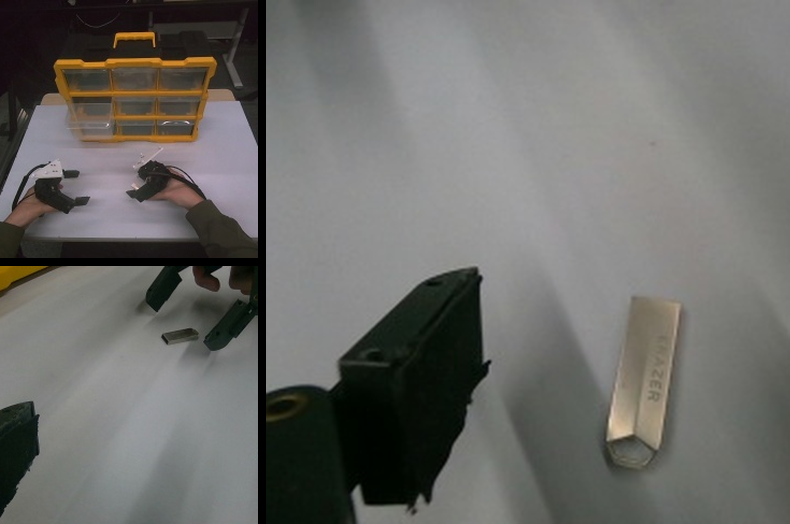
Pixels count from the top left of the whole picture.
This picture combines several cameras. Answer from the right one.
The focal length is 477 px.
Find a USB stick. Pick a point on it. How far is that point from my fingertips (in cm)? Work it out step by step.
Where the fingertips would meet: at (639, 289), depth ≈ 11.2 cm
USB stick: at (644, 380), depth ≈ 10.9 cm
Ahead = object depth − fingertip depth = 10.9 − 11.2 = -0.3 cm
Right of the fingertips ≈ 0.1 cm
Down from the fingertips ≈ 2.1 cm
Straight-line distance = √(ahead² + right² + down²) = √((-0.3)² + 0.1² + 2.1²) = 2.1 cm
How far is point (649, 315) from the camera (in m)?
0.115
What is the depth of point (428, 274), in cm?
12.8
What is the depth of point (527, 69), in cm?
15.5
